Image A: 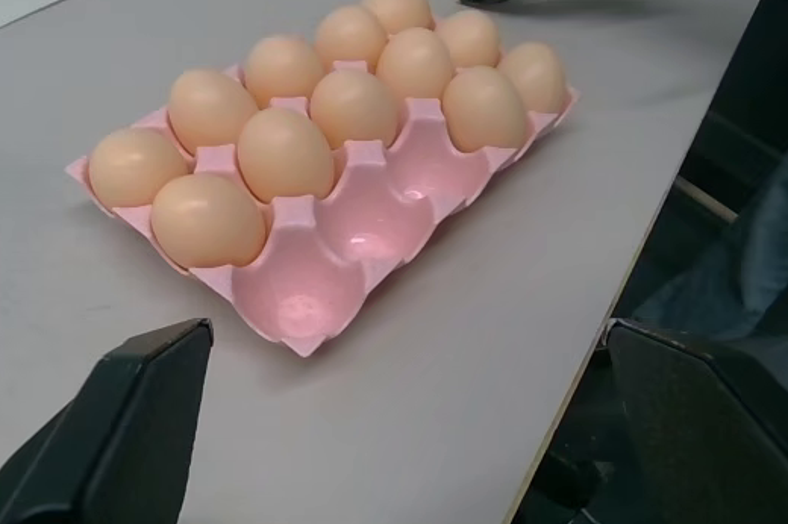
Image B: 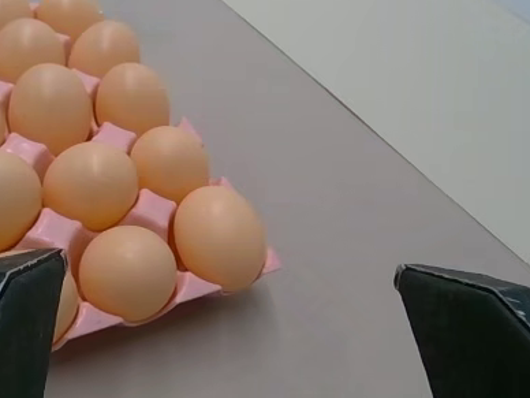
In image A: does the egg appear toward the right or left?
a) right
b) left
b
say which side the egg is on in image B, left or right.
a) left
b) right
a
